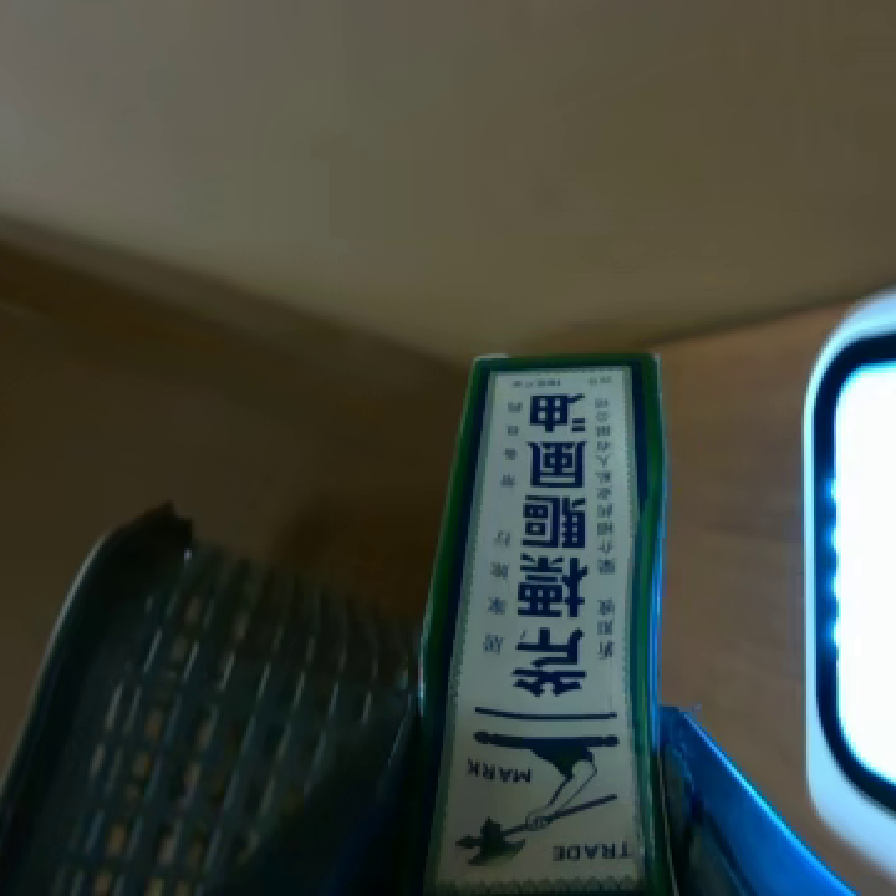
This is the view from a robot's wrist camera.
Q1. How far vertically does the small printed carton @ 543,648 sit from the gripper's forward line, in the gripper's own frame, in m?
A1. Up 0.016 metres.

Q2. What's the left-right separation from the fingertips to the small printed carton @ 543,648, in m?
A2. Right 0.001 metres.

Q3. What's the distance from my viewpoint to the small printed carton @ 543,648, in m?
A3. 0.086 metres.

